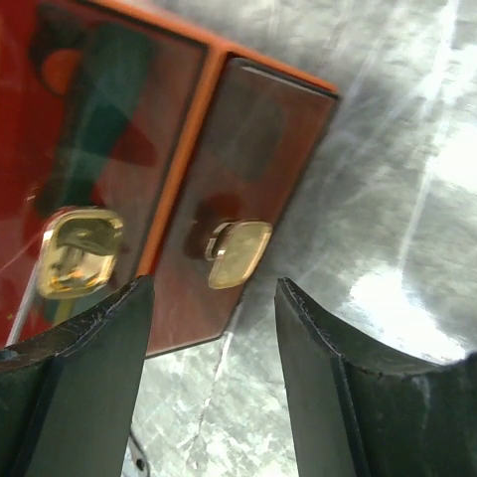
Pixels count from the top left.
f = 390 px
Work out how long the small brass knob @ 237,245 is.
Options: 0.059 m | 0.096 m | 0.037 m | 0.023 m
0.037 m
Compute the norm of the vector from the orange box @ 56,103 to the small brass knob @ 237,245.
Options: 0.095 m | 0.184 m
0.095 m
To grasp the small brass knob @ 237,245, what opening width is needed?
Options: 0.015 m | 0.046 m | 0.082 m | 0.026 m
0.026 m
